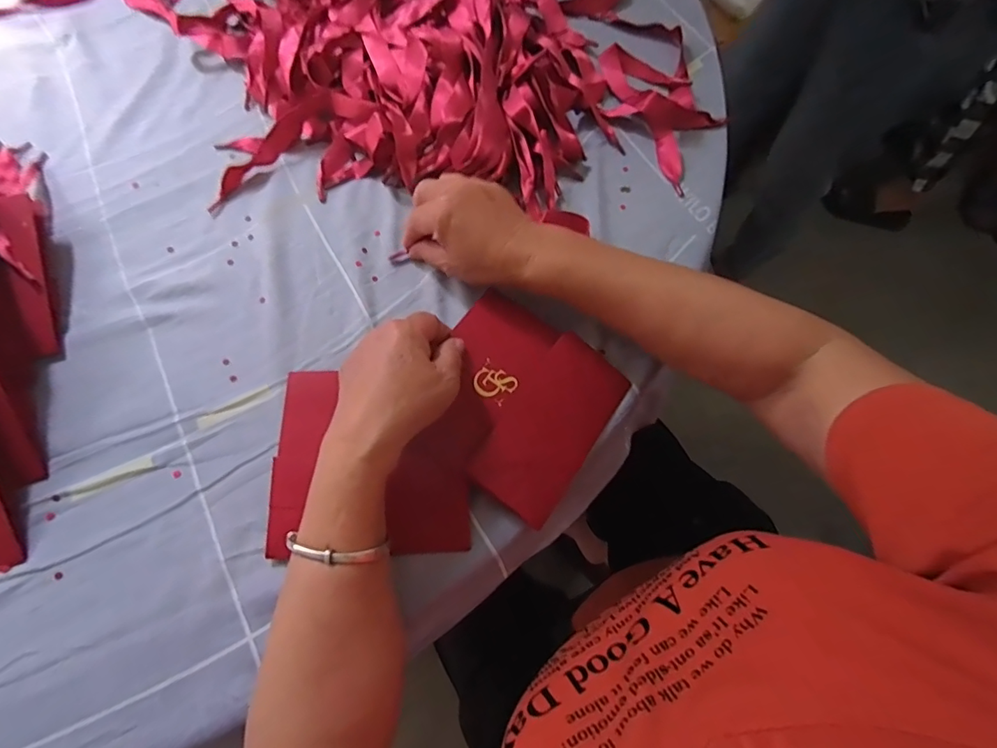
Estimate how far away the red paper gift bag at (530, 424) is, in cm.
38.2
